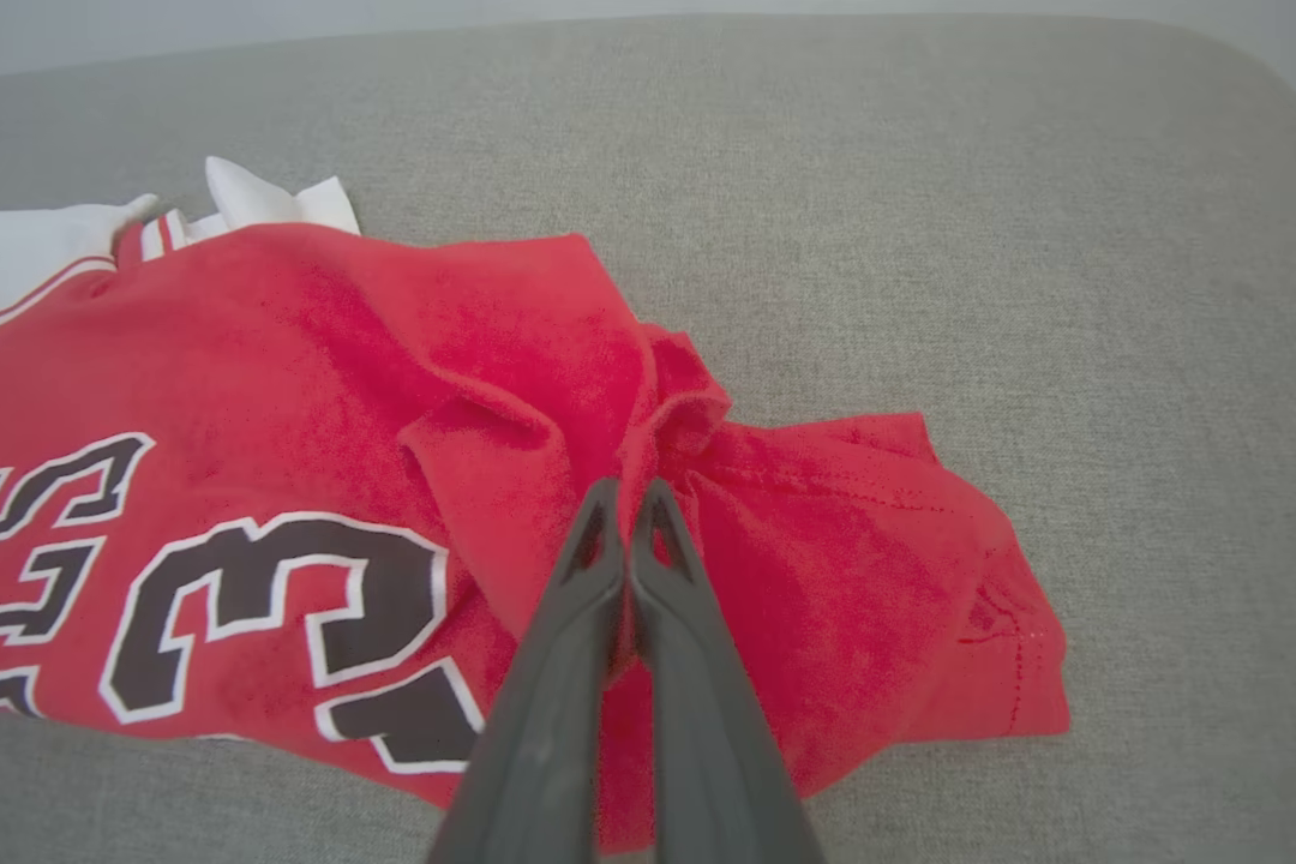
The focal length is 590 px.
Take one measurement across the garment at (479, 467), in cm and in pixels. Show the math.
True size ≈ 13.8 cm
Opposite edges: (410, 792), (528, 240)
Size in the image = √((528 - 410)² + (792 - 240)²) = 564 px
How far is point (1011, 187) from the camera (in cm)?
22.1
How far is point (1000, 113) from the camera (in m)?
0.25
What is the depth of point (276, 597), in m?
0.13
